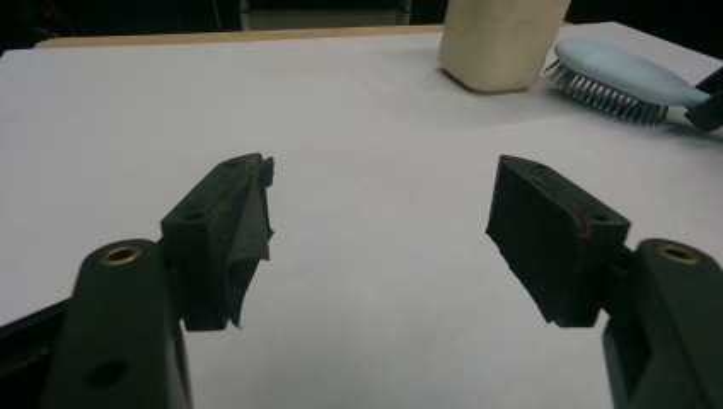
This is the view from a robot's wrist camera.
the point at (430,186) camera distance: 228 millimeters.
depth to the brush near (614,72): 313 millimeters.
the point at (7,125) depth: 234 millimeters.
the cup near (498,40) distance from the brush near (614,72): 105 millimeters.
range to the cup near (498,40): 305 millimeters.
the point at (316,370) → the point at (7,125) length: 256 millimeters.
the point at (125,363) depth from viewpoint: 50 millimeters.
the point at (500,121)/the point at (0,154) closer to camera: The point at (0,154).
